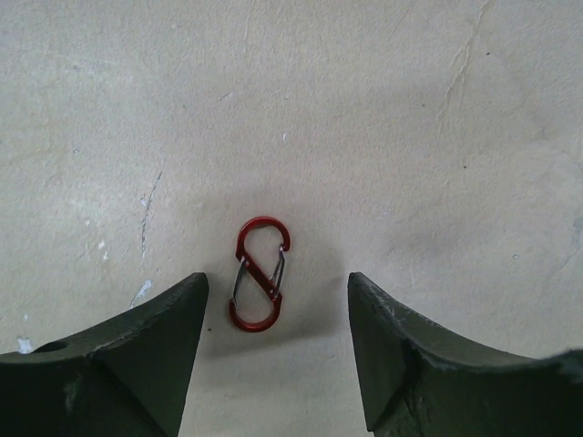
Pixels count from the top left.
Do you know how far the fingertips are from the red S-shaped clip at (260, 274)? 1.0 centimetres
